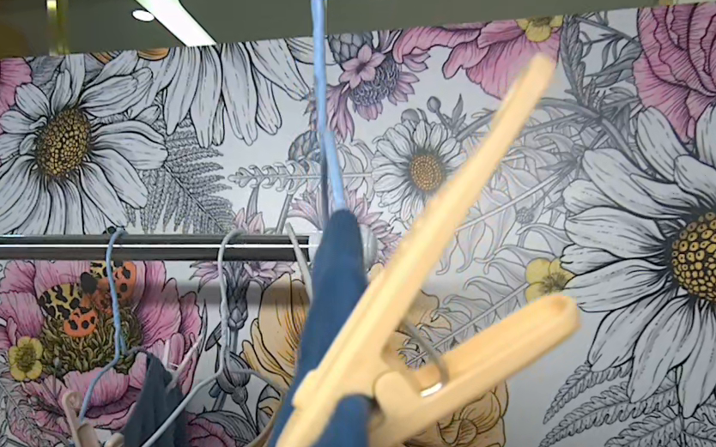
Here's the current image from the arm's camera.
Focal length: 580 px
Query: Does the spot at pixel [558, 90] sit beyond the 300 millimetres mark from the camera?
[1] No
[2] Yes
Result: [2]
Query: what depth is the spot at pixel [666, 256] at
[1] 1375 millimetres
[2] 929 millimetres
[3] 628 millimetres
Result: [3]
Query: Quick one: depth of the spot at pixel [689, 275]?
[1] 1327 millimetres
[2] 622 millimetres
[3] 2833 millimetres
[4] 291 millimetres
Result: [2]
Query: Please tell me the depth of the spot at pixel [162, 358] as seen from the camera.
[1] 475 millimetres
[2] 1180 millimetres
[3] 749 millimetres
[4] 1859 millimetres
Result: [3]
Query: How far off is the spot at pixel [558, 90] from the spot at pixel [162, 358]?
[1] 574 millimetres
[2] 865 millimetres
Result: [1]
